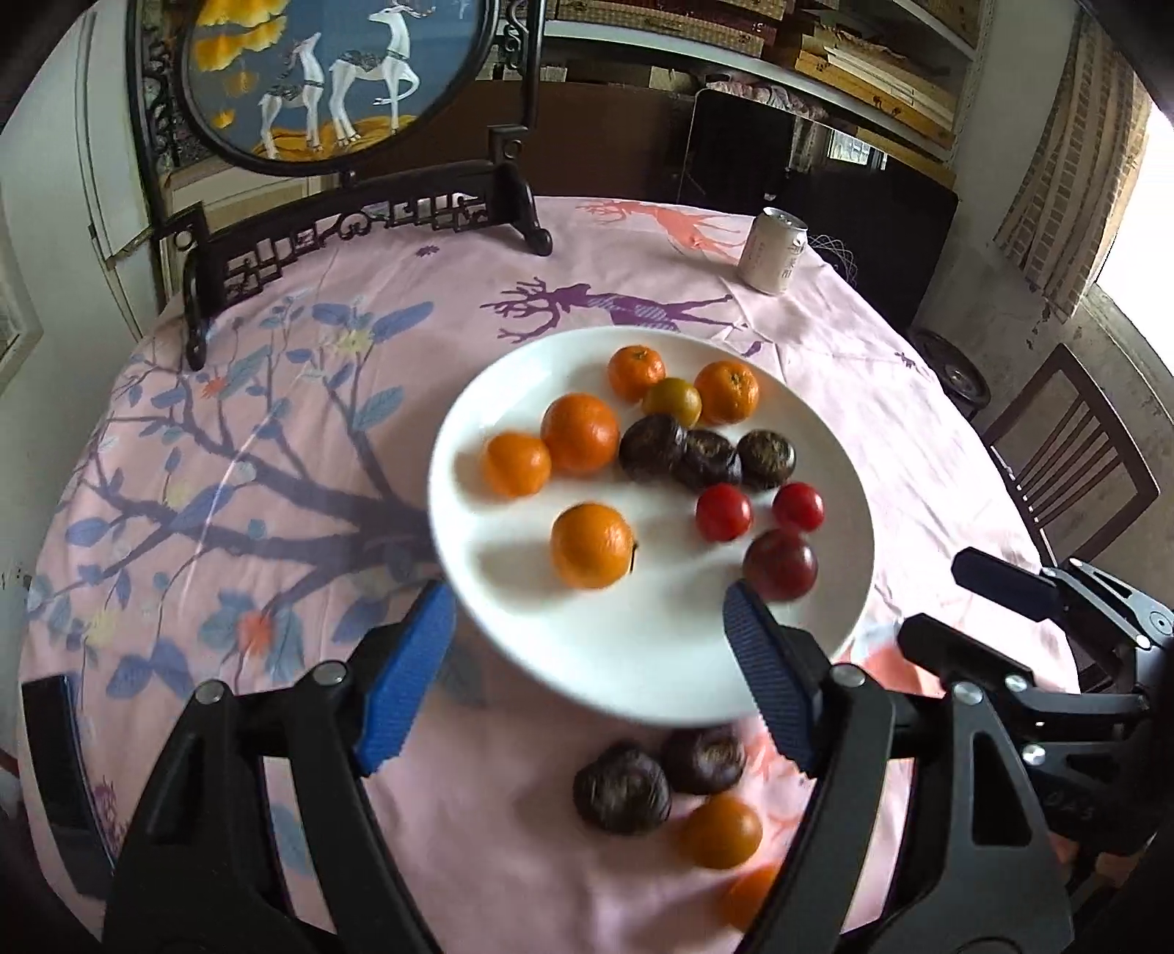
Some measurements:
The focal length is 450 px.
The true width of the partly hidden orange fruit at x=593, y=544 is 3.8 cm.
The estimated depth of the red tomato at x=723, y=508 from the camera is 22.7 cm.
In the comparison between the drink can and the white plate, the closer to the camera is the white plate.
